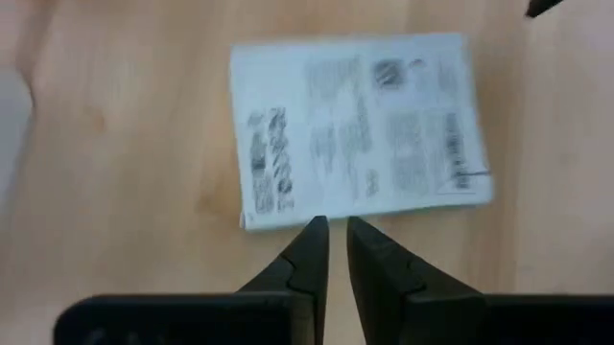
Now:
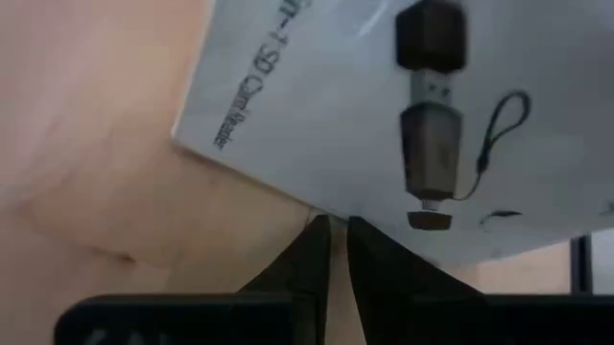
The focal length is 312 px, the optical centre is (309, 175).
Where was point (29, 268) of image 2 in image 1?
[213, 250]
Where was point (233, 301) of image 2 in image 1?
on the gripper
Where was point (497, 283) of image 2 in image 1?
[513, 220]
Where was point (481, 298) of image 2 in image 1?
on the gripper
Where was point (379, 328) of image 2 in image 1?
on the gripper
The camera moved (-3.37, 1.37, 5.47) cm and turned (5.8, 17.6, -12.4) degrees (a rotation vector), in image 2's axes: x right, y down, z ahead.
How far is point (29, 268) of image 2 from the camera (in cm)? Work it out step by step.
Match in image 1: (213, 250)
Lens distortion: small
With the camera's turn undone = (213, 250) rotated by (-5.8, -17.6, 12.4) degrees = (66, 262)
Parallax in x = 66 - 29 = 37 px
Pixels from centre = 66 - 309 = -243 px
Depth = (focal length × move right - pixels from centre × move ahead) / parallax = (312 × (-3.37) - (-243) × 5.47) / 37 = (-1051.44 - (-1329.21)) / 37 = 277.77 / 37 = 7.5 cm
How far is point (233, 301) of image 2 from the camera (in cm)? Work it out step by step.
Match in image 1: it moves with the camera, so can't triangulate
Estimated depth ≈ 3.4 cm
